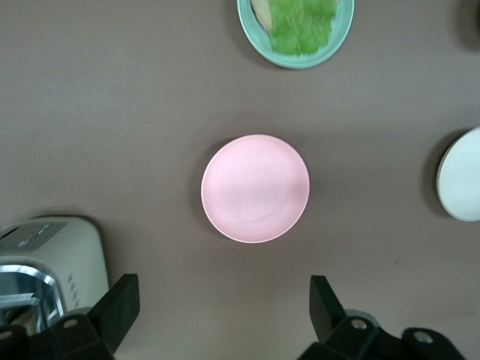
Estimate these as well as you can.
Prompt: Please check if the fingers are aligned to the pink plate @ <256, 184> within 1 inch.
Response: No

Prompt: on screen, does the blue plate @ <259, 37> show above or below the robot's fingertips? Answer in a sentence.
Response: The blue plate @ <259, 37> appears above the robot's fingertips in the frame.

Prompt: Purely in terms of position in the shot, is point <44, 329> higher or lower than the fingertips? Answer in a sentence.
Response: Point <44, 329> is lower in the shot.

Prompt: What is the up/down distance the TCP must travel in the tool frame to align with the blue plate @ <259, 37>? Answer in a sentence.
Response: You need 10.7 inches up.

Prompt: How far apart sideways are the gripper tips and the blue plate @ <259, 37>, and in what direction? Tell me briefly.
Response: Should be 1.5 inches to the right.

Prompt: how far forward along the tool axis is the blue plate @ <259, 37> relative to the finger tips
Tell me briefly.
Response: 13.2 inches along the approach axis.

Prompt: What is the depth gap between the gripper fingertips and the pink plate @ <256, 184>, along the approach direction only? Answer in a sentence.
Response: That'd be 14.9 inches.

